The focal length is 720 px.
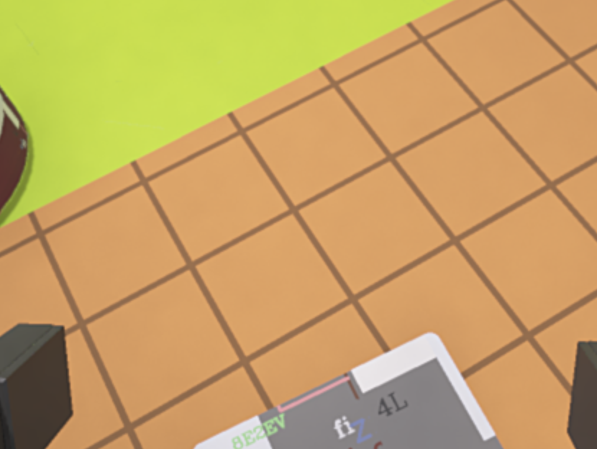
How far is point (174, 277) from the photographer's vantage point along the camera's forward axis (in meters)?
0.255

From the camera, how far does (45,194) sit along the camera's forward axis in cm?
27.9

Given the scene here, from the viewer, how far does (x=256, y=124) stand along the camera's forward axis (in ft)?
0.929

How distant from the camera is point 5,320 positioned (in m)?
0.254

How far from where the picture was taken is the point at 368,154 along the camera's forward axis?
27.0cm

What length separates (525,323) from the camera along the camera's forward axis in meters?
0.231

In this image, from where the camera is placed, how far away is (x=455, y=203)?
25.6cm

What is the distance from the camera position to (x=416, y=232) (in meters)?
0.252

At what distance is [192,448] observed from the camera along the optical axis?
0.224 meters
